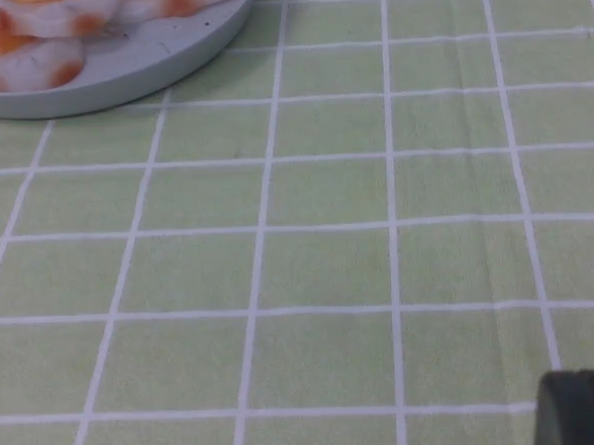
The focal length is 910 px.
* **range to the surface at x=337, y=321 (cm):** 30.5
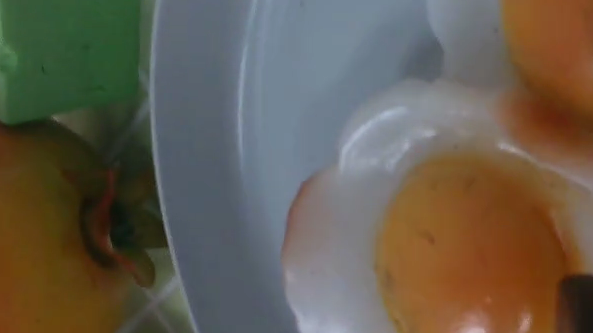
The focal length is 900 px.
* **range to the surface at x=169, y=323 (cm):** 25.3
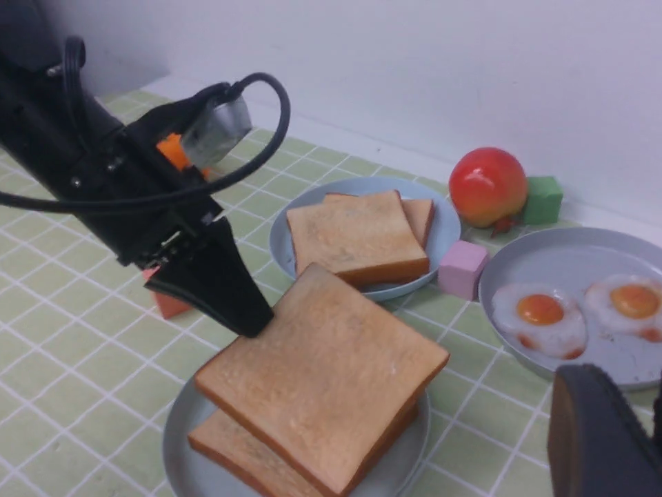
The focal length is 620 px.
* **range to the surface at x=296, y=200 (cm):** 67.5
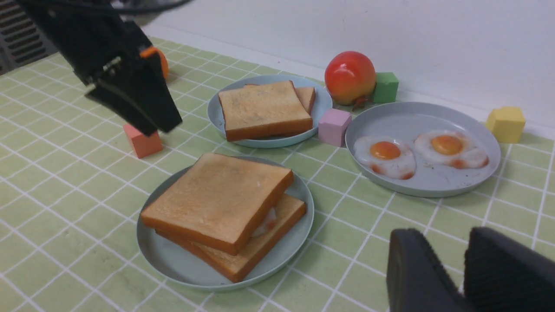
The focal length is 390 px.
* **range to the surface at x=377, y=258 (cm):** 39.6
